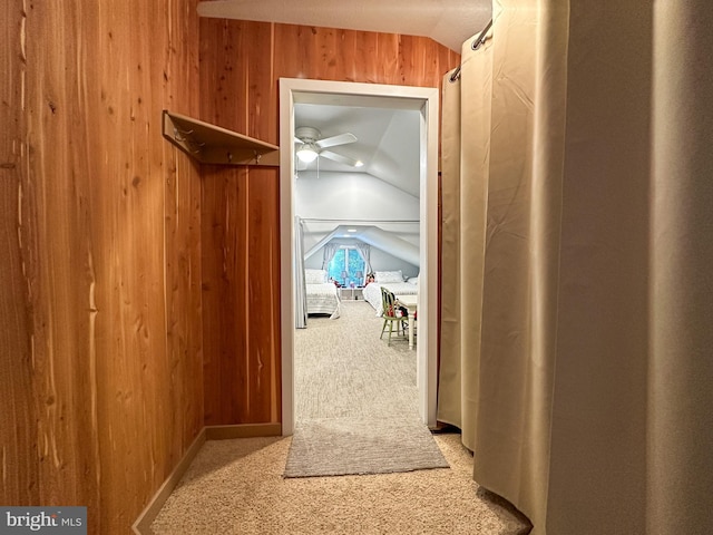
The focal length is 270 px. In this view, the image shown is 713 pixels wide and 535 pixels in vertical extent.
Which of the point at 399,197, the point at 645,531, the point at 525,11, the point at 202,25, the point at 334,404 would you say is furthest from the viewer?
the point at 399,197

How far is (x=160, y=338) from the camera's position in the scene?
1217 mm

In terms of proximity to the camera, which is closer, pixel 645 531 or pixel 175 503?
pixel 645 531

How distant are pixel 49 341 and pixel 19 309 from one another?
0.12 metres

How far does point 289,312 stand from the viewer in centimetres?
166

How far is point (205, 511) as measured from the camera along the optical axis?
45.7 inches

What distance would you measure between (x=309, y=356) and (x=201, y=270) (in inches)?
77.0

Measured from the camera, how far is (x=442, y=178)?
1.67 meters

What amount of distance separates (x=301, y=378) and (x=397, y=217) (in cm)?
439

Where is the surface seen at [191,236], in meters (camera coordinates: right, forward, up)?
(-0.90, 1.48, 0.17)

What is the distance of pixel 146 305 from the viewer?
3.67 feet

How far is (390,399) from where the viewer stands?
217 cm

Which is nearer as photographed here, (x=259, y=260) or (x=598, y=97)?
(x=598, y=97)

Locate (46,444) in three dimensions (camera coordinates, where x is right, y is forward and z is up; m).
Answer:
(-0.79, 0.69, -0.45)

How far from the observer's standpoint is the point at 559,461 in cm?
78

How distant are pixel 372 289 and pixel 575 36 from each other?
6182 millimetres

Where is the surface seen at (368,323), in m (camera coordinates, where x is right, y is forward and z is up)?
(0.21, 4.98, -1.03)

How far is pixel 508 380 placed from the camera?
3.65 ft

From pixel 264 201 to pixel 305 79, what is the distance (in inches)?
30.0

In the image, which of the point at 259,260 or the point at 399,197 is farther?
the point at 399,197

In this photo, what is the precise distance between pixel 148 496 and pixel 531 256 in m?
1.79

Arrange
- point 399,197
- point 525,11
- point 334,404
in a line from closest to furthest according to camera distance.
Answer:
point 525,11 < point 334,404 < point 399,197

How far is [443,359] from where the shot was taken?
1.64 metres
